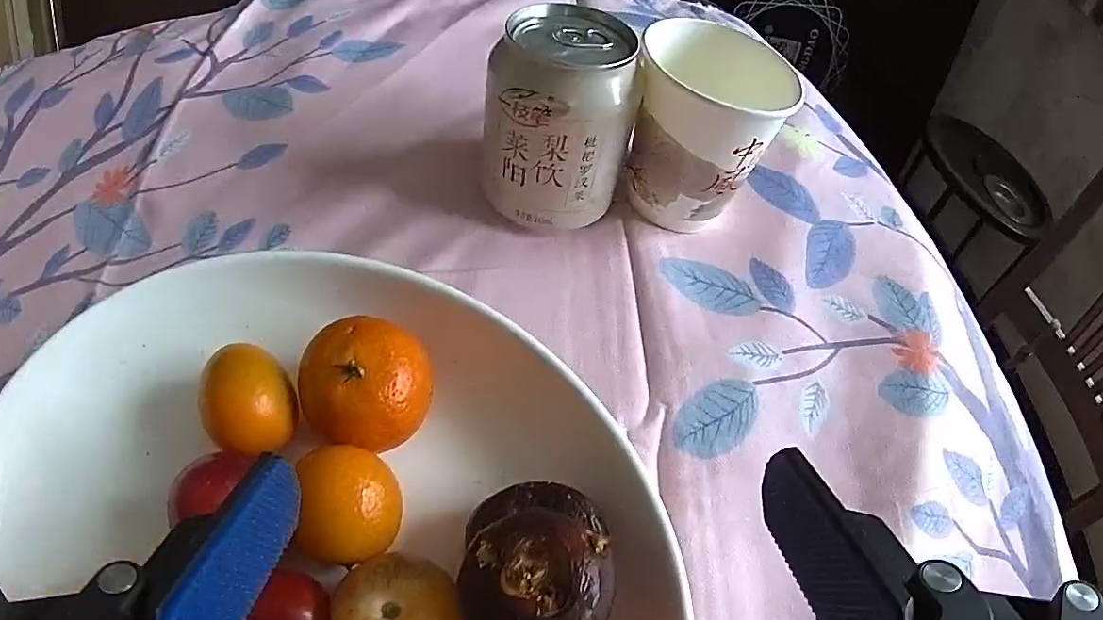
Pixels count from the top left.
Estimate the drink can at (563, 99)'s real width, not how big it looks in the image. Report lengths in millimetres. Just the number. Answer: 60
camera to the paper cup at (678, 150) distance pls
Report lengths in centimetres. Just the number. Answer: 23.4
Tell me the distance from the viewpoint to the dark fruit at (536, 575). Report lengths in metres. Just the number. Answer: 0.132
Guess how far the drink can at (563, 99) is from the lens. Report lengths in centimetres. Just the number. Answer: 21.0
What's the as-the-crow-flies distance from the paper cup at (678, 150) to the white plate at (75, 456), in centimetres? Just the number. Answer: 27.1
